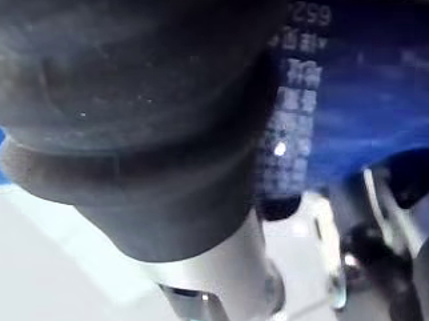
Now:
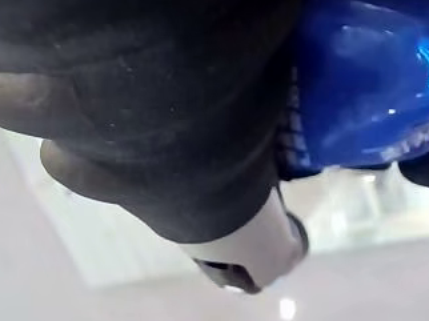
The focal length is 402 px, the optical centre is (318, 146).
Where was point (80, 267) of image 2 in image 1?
[103, 278]
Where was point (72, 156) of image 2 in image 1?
on the gripper
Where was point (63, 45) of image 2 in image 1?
on the gripper
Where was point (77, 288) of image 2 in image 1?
[105, 296]
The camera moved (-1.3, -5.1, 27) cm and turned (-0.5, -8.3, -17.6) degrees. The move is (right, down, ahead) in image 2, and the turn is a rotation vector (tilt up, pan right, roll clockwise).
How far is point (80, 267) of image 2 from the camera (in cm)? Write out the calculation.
Match in image 1: (103, 278)
Lens distortion: small
With the camera's turn undone = (103, 278) rotated by (0.5, 8.3, 17.6) degrees = (146, 208)
Shift in x = 146 - 80 = 66 px
Pixels from centre = 146 - 318 = -172 px
Depth = (focal length * move right - pixels from centre * move ahead) / shift = (402 * (-1.3) - (-172) * 27) / 66 = (-522.6 - (-4644)) / 66 = 4121.4 / 66 = 62.4 cm
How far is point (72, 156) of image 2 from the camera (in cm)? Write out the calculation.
Match in image 1: it moves with the camera, so can't triangulate
Depth: about 6.6 cm
